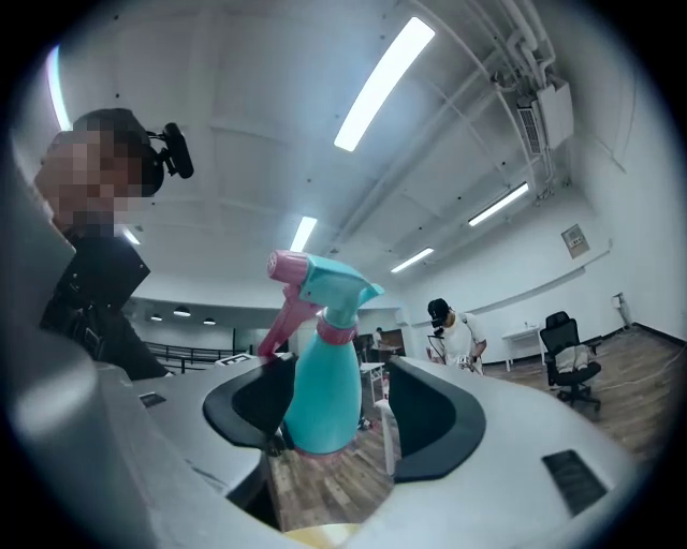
Pixel column 407, row 231 lies at roughly 3.8 m from the camera.
The distance of pixel column 408, row 303 from pixel column 324, row 194 is about 4.8 m.
The depth of pixel column 408, row 303 is 5.7 m.
